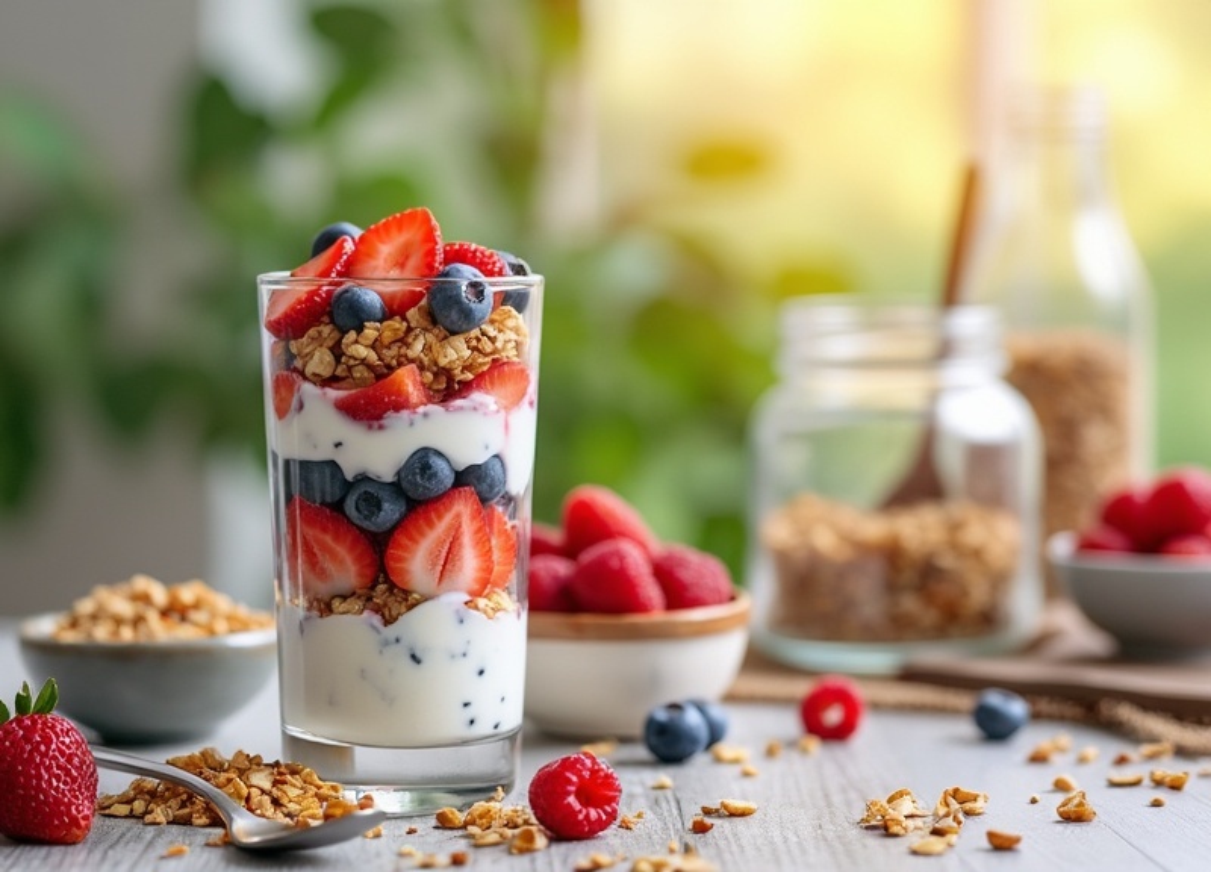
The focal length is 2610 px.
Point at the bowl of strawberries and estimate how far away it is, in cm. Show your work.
Position in the image: (622, 621)
Edge pixels: (598, 485), (641, 730)
Size in pixels = sqrt((641 - 598)^2 + (730 - 485)^2) = 249 px
True size ≈ 7.7 cm
Distance = focal length * true size / size in pixels = 2610 * 7.7 / 249 = 80.7 cm
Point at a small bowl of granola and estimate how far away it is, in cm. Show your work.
Position in the image: (150, 657)
Edge pixels: (26, 660), (274, 657)
Size in pixels = sqrt((274 - 26)^2 + (660 - 657)^2) = 248 px
True size ≈ 7.4 cm
Distance = focal length * true size / size in pixels = 2610 * 7.4 / 248 = 77.9 cm
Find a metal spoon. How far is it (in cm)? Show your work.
Position in the image: (238, 815)
Edge pixels: (93, 754), (374, 827)
Size in pixels = sqrt((374 - 93)^2 + (827 - 754)^2) = 290 px
True size ≈ 7.3 cm
Distance = focal length * true size / size in pixels = 2610 * 7.3 / 290 = 65.7 cm
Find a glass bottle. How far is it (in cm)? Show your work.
Position in the image: (1070, 302)
Edge pixels: (1043, 93), (1052, 592)
Size in pixels = sqrt((1052 - 1043)^2 + (592 - 93)^2) = 499 px
True size ≈ 20.6 cm
Distance = focal length * true size / size in pixels = 2610 * 20.6 / 499 = 107.7 cm
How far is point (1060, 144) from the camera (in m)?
1.08
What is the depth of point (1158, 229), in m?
1.40
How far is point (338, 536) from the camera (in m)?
0.68
